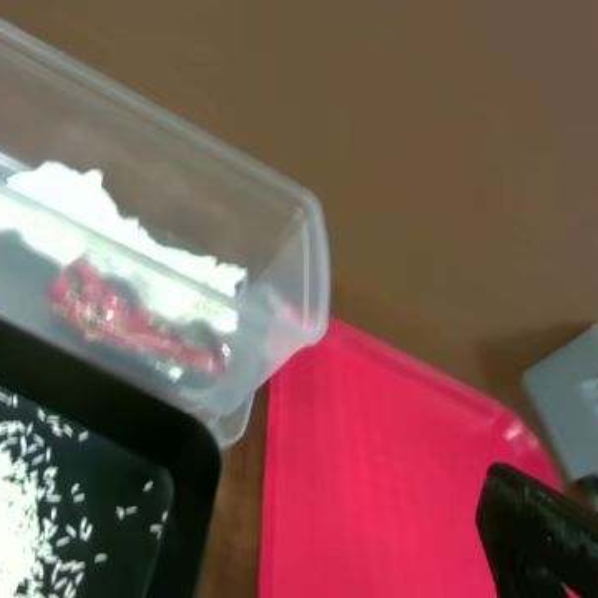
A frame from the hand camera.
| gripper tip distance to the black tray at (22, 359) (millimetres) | 226 |
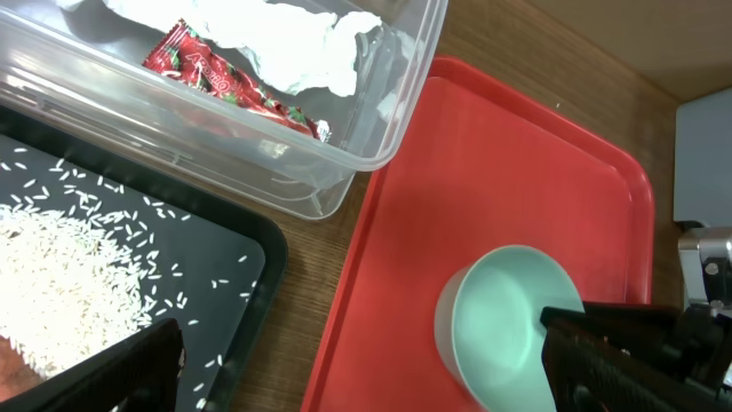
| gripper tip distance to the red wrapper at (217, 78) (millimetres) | 234 |
